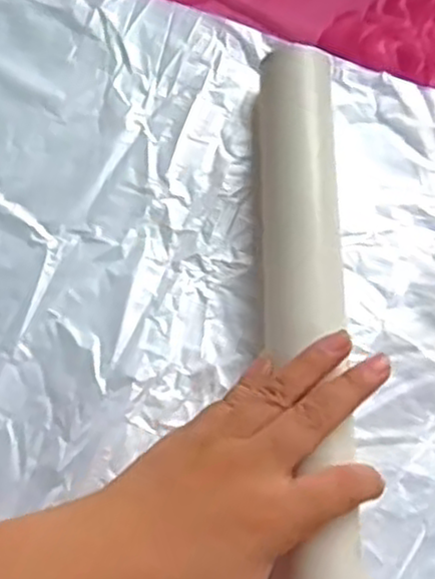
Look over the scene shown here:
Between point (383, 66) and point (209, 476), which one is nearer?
point (209, 476)

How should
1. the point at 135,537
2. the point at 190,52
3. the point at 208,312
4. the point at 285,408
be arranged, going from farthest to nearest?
the point at 190,52, the point at 208,312, the point at 285,408, the point at 135,537

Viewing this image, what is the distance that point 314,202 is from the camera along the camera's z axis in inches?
14.38

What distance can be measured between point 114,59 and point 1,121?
0.244 ft

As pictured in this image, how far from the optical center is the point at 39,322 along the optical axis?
0.369 metres

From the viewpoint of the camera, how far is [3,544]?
272mm

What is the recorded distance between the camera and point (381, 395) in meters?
0.370

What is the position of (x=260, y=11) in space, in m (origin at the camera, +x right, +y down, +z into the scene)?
(0.026, -0.168, 0.430)

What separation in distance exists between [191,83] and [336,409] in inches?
8.03

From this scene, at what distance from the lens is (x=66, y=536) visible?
275 mm

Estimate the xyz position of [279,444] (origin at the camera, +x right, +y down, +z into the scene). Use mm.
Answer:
(25, 62, 305)

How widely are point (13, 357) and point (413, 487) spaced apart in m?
0.203

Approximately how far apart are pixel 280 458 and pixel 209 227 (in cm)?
13.6

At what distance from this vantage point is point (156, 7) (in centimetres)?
42.3

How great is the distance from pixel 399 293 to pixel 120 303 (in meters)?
0.145

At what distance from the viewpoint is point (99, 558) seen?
0.271 m

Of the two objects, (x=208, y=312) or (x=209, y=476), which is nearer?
(x=209, y=476)

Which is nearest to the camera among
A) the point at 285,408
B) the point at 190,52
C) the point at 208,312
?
the point at 285,408

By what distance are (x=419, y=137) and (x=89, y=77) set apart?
0.191 metres

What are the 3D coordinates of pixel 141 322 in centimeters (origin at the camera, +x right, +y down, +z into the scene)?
(-3.9, 1.6, 37.1)

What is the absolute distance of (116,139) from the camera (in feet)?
1.311

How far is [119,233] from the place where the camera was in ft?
1.259

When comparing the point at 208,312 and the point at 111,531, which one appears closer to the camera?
the point at 111,531
